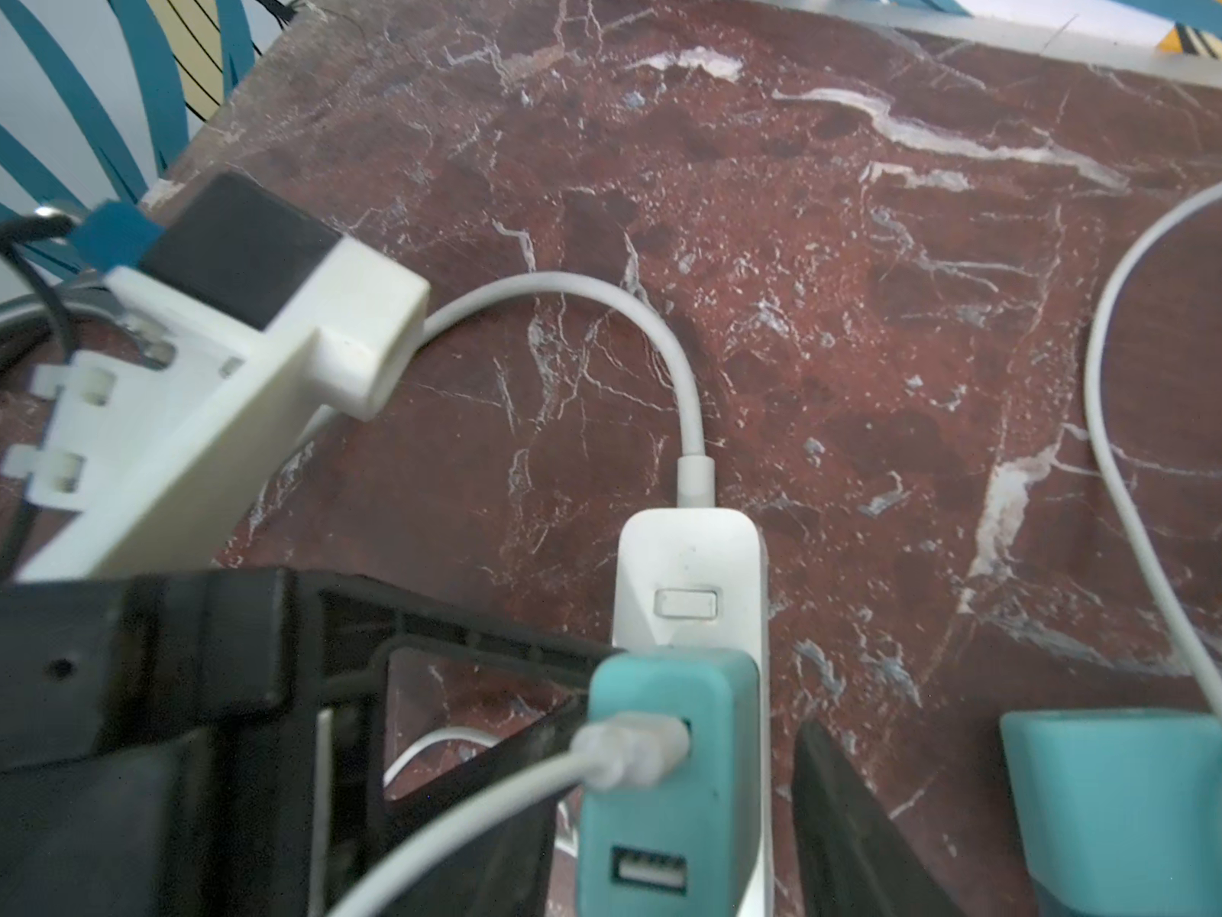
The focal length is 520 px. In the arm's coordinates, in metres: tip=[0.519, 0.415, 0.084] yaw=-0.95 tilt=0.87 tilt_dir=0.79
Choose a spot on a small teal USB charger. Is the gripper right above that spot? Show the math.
Small teal USB charger: at (665, 795)
Going straight down, the gripper lands at: (673, 745)
Gap right in the image ≈ 0.000 m
Gap up in the image ≈ -0.007 m
Image right, in the arm's axes = (cos(yaw), sin(yaw)) = (cos(-0.95), sin(-0.95)) = (0.582, -0.813)
Image up, in the arm's axes = (-sin(yaw), cos(yaw)) = (0.813, 0.582)
Move = gap right · image right + gap up · image up = 0.000 · (0.582, -0.813) + (-0.007) · (0.813, 0.582) = (-0.006, -0.004) m
Goal = tip + move = (0.519, 0.415) + (-0.006, -0.004) = (0.513, 0.411) m
Distance to move = √((-0.006)² + (-0.004)²) = 0.007 m
Lined up (within 0.02 m)? 0.007 < 0.02, so yes
